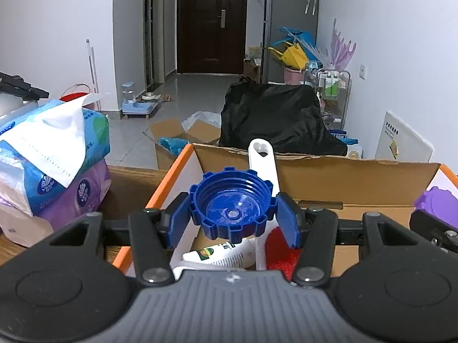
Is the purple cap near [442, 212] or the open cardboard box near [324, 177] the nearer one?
The purple cap
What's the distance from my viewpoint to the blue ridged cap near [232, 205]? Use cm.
Approximately 16.0 centimetres
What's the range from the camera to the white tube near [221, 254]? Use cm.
Approximately 20.1 centimetres
